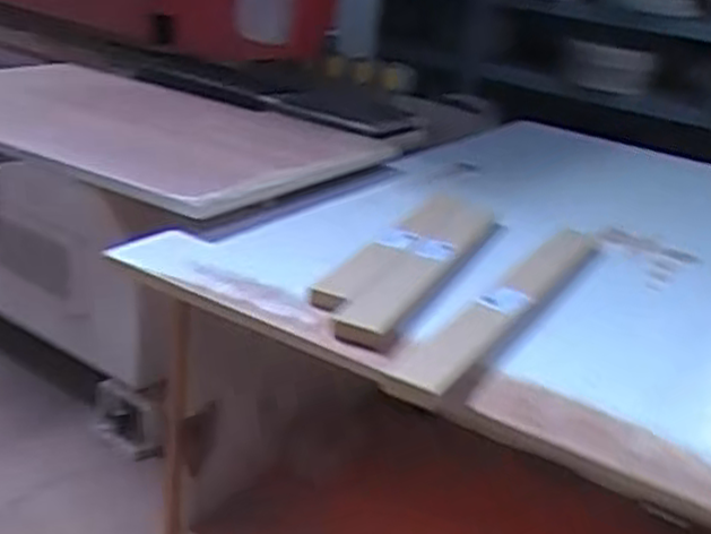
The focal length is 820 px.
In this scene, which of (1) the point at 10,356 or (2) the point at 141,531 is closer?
(2) the point at 141,531

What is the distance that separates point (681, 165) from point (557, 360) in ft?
3.379

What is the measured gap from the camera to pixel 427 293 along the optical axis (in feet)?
2.818

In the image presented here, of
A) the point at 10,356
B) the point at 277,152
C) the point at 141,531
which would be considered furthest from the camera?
the point at 10,356

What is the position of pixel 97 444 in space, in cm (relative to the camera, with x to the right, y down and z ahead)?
(-59.4, 40.8, 193.3)

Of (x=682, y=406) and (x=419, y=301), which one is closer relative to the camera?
(x=682, y=406)

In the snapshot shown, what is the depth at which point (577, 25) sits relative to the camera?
259.0 cm

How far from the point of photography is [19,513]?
1.685m

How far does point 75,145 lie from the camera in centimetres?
124.8

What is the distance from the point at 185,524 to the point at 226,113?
0.648 m

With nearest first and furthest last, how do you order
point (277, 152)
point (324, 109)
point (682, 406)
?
point (682, 406)
point (277, 152)
point (324, 109)

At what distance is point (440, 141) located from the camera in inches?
59.04

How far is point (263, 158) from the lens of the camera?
1.186 meters

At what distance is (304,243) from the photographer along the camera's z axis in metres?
1.042

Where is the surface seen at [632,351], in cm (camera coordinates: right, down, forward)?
(28.1, 8.6, 82.2)

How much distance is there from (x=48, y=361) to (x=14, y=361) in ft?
0.292

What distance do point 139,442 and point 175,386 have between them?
0.500 ft

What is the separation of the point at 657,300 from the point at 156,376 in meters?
1.343

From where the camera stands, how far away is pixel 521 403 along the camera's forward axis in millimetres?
692

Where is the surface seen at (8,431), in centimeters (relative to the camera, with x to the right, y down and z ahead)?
(-81.2, 38.6, 197.3)

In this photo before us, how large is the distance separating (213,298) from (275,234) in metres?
0.218

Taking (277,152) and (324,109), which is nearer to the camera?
(277,152)

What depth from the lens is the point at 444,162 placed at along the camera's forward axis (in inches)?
55.23
